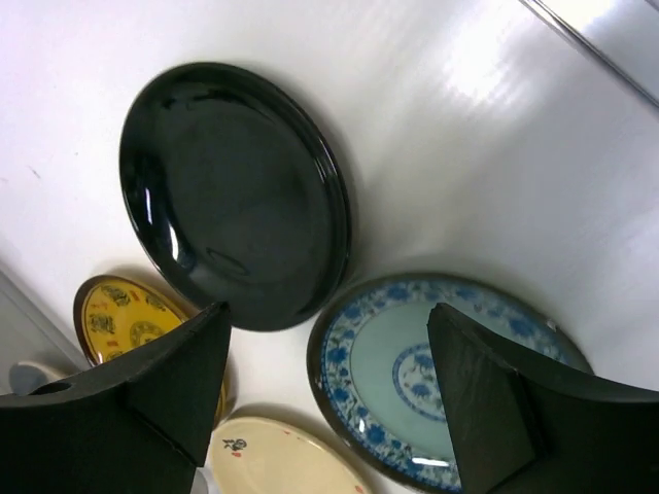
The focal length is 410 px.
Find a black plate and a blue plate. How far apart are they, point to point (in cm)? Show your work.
Black plate: at (232, 189), depth ≈ 23.0 cm
Blue plate: at (412, 372), depth ≈ 22.7 cm
Difference in the image plane ≈ 14.5 cm
Depth difference = 23.0 - 22.7 = 0.3 cm
Distance = √(difference in the image plane² + depth difference²) = √(14.5² + 0.3²) = 14.5 cm
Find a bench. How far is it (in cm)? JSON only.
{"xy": [494, 154], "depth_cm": 16.9}
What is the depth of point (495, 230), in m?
0.181
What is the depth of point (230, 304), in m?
0.256
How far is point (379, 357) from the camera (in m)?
0.233
